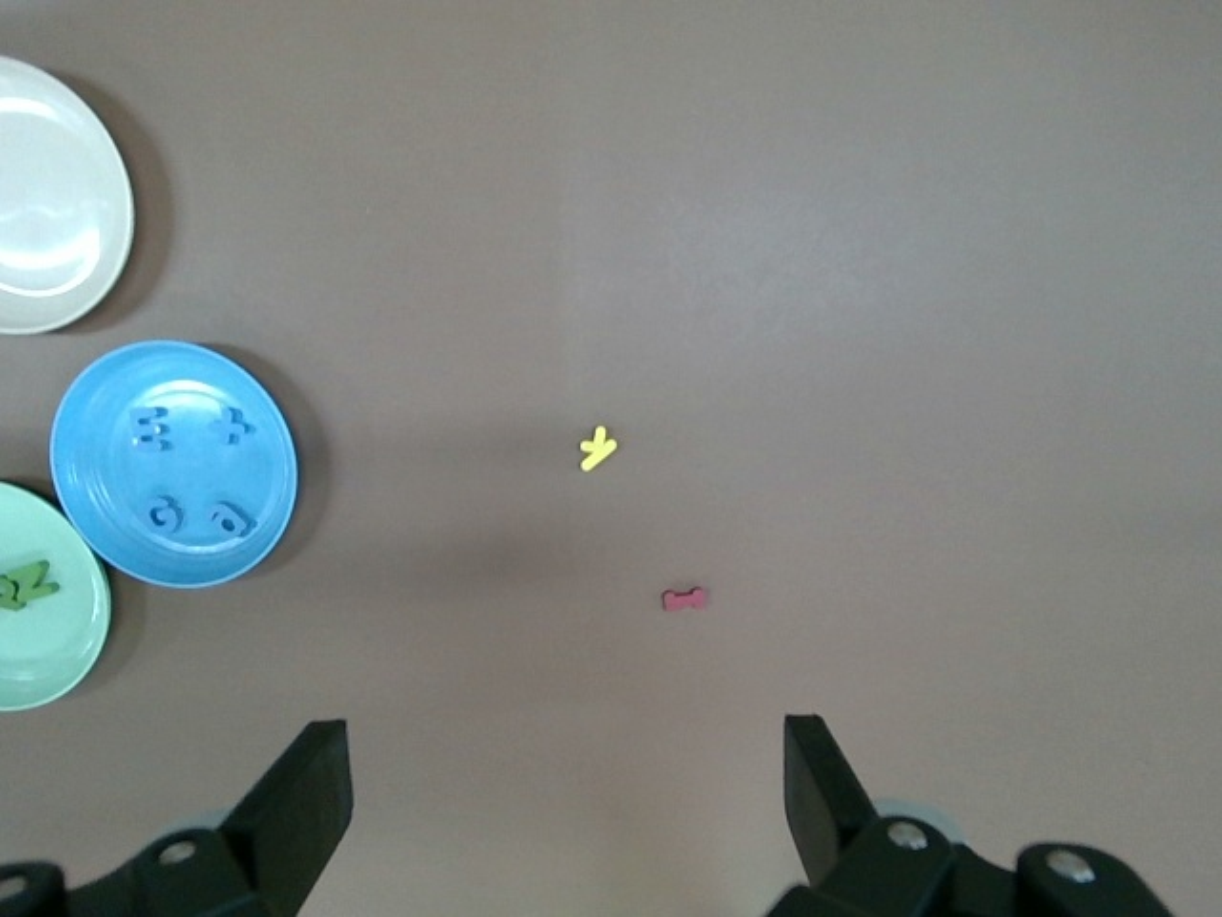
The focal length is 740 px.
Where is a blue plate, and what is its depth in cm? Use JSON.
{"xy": [172, 447], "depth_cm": 59.8}
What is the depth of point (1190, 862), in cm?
63.8
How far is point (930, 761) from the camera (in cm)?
63.1
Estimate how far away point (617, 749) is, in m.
0.64
